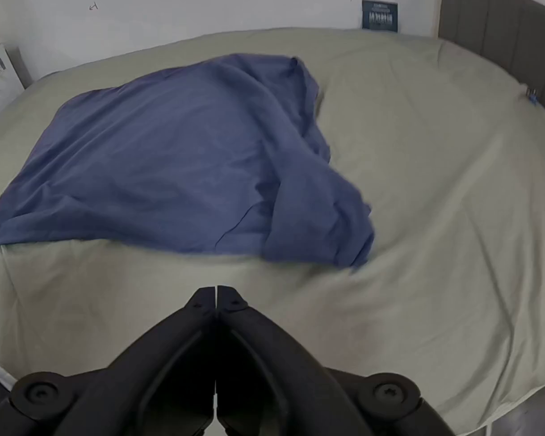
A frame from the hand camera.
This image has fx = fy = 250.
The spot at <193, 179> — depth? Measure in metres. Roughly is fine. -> 0.30
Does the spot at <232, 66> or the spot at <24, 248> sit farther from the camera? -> spot at <232, 66>
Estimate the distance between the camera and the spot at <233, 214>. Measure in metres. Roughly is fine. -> 0.27
